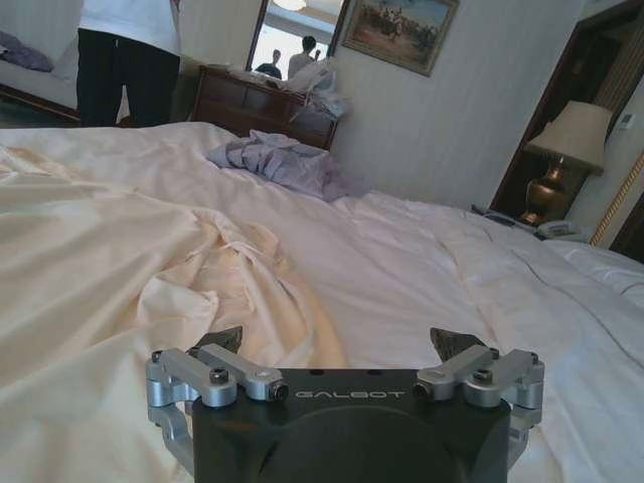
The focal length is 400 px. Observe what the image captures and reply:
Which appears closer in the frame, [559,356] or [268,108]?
[559,356]

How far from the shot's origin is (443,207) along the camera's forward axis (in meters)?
1.703

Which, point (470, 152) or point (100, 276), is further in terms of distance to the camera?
point (470, 152)

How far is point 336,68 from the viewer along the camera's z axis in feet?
10.284

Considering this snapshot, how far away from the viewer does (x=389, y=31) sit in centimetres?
326.9

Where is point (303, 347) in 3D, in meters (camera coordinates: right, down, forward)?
(-0.014, 0.108, 0.411)

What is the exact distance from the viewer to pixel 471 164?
139.10 inches

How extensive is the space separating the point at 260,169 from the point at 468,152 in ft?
9.236

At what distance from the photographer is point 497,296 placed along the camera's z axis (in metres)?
0.729

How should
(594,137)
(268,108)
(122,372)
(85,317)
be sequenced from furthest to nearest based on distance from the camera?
(268,108)
(594,137)
(85,317)
(122,372)

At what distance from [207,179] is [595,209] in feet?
7.189

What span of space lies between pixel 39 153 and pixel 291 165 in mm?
664

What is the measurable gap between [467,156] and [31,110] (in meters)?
3.983

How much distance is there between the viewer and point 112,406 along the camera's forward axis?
30.0 centimetres

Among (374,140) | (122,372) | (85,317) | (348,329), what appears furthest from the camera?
(374,140)

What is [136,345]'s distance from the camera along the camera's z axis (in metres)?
0.349

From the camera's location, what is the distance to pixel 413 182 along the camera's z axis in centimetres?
363.3

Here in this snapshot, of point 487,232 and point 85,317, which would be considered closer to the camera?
point 85,317

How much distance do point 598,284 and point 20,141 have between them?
1291mm

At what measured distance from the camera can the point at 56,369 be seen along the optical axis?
298 millimetres

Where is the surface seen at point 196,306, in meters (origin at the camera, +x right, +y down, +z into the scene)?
(-0.133, 0.069, 0.437)

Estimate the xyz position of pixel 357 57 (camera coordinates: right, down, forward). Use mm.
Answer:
(347, -1597, 3360)

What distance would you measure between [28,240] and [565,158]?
96.30 inches
